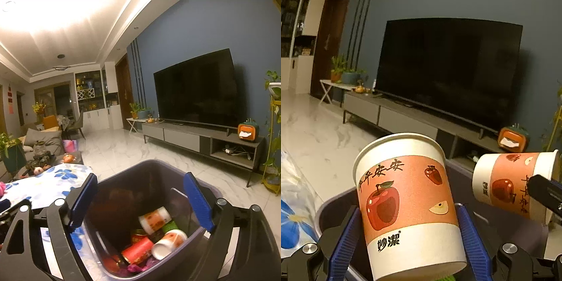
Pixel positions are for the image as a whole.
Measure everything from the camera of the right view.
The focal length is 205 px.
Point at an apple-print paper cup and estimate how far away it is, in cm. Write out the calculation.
Pixel: (403, 180)
Opposite edges: (362, 217), (452, 200)
Apparent size = sqrt((452 - 362)^2 + (217 - 200)^2) = 92 px
True size: about 4.6 cm
Distance = focal length * true size / apparent size = 205 * 4.6 / 92 = 10.2 cm
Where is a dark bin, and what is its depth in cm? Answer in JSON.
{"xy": [333, 210], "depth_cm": 20.1}
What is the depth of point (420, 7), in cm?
174.7
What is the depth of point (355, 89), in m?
2.199
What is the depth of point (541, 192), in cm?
11.6
